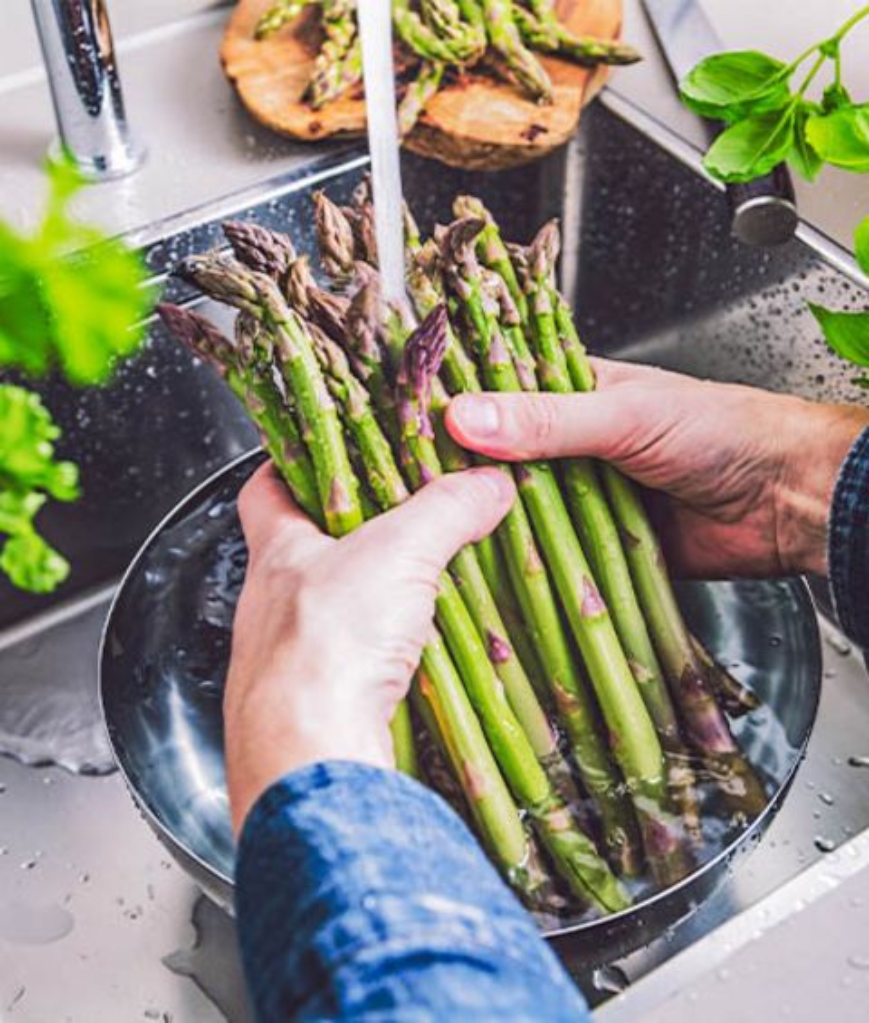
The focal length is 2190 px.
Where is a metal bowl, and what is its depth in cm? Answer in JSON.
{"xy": [198, 649], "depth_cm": 72.5}
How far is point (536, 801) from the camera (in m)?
0.660
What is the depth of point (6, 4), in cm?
87.0
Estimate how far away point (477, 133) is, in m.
0.806
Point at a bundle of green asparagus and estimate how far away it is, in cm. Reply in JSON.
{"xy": [518, 598], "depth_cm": 68.2}
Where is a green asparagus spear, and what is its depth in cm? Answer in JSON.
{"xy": [571, 574], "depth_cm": 67.3}
